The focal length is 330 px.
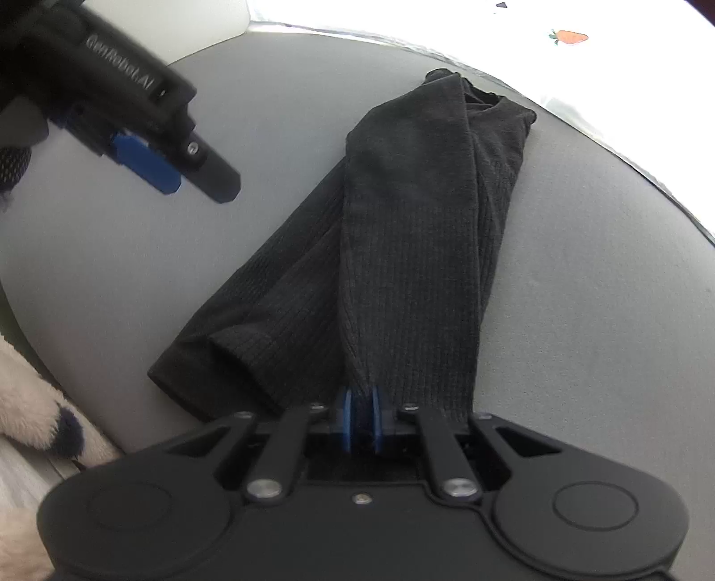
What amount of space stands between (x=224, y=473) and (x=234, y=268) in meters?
0.19

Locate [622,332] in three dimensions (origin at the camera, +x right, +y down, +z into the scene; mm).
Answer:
(245, 25, 252)

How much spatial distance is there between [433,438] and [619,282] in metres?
0.33

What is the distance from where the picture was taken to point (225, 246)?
243 mm

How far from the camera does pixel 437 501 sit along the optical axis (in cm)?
5.3

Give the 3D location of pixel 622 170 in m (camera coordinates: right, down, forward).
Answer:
(0.429, -0.227, 0.402)

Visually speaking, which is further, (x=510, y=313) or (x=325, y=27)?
(x=325, y=27)

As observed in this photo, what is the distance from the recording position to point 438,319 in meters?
0.17

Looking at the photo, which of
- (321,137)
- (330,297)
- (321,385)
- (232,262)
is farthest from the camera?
(321,137)

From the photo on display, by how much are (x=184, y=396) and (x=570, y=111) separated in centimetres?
64.9

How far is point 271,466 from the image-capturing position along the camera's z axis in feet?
0.21

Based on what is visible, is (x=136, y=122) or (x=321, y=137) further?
(x=321, y=137)

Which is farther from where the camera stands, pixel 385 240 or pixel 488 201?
pixel 488 201

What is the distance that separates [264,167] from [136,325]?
0.606 ft

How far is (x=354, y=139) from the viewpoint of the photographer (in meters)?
0.26

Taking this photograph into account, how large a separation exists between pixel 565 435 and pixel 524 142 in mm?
332

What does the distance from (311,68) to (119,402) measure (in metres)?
0.51

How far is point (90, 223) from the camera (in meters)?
0.25

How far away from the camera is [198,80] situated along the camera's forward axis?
1.314 feet

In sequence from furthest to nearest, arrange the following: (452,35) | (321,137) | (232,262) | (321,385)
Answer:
(452,35), (321,137), (232,262), (321,385)

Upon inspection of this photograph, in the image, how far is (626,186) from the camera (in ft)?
1.25

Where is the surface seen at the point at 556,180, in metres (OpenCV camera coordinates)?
(0.234, -0.156, 0.343)

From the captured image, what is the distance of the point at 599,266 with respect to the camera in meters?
0.29
